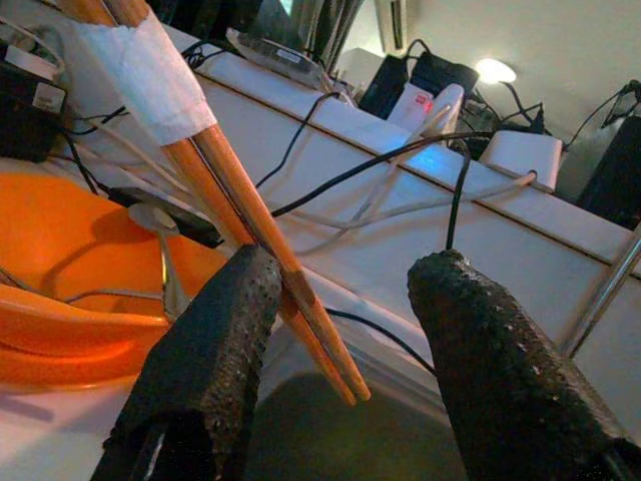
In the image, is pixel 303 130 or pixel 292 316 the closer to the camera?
pixel 292 316

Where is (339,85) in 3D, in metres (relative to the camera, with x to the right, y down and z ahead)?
(0.025, -0.189, 0.503)

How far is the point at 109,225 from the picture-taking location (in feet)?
1.053

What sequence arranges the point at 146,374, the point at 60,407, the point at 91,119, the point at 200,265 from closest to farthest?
the point at 146,374 < the point at 60,407 < the point at 200,265 < the point at 91,119

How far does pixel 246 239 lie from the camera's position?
0.354ft

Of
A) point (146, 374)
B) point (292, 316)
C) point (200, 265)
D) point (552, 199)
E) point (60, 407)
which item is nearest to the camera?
point (146, 374)

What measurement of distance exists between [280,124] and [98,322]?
364 millimetres

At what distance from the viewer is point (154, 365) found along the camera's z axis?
2.49 inches

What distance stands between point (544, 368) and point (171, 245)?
0.302 meters

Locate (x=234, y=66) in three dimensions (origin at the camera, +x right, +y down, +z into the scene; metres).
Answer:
(-0.105, -0.211, 0.498)

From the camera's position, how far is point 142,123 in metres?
0.089

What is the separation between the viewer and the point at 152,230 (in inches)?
12.16

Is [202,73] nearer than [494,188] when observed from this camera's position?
No

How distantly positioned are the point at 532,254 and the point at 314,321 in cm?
38.9

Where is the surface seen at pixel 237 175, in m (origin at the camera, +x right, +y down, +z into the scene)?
(-0.020, -0.015, 0.100)

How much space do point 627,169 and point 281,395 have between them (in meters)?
0.489

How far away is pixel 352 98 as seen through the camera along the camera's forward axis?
1.687 feet

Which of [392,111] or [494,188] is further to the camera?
[392,111]

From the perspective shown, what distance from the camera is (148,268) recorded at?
312mm

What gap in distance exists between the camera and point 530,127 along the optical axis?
0.412 m

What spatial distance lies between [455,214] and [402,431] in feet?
0.710

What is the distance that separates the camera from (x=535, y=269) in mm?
437

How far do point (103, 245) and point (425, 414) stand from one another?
1.079 ft
